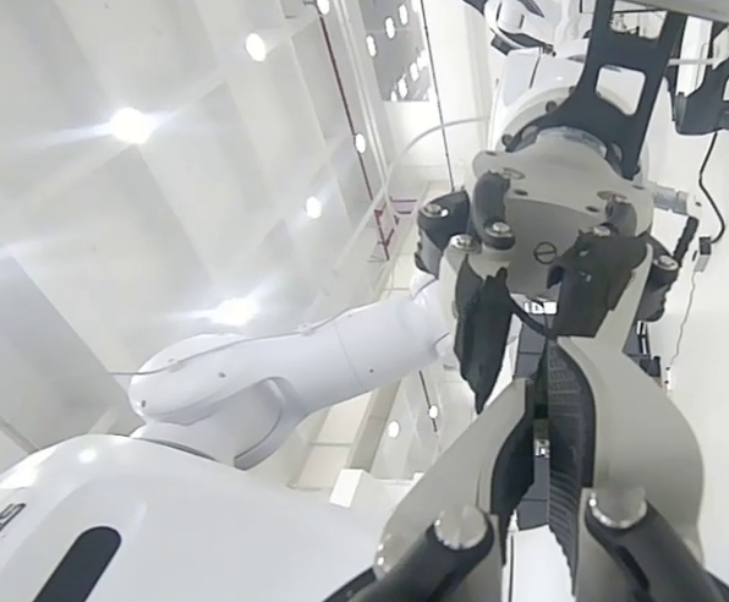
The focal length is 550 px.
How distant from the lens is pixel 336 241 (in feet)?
24.43

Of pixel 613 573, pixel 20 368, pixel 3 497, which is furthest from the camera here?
pixel 20 368

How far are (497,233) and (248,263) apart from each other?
6359mm

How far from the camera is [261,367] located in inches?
22.83

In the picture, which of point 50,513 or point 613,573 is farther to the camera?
point 50,513

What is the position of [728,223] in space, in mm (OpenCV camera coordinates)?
(2066, -479, 2756)

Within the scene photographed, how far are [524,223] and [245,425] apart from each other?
463 mm

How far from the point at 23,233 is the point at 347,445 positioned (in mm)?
2817

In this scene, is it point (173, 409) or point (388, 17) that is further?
point (388, 17)

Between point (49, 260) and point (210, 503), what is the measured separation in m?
4.95

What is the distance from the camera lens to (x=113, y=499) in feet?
1.40

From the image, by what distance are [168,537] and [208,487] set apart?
0.04 m

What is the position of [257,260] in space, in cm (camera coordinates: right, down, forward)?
(-100.2, -37.8, 650.2)

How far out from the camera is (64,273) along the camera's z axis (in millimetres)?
5007

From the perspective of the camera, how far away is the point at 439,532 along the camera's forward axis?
3.21 inches

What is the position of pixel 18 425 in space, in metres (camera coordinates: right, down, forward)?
(-2.362, 0.973, 4.870)

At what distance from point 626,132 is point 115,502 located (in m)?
0.40

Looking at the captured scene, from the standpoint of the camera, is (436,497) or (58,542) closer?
(436,497)

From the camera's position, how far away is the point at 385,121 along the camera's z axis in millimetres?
7744

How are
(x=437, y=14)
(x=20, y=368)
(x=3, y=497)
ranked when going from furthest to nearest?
(x=437, y=14)
(x=20, y=368)
(x=3, y=497)

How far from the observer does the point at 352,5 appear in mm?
7322

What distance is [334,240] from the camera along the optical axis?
24.393 feet

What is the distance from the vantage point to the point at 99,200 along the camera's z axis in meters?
5.26
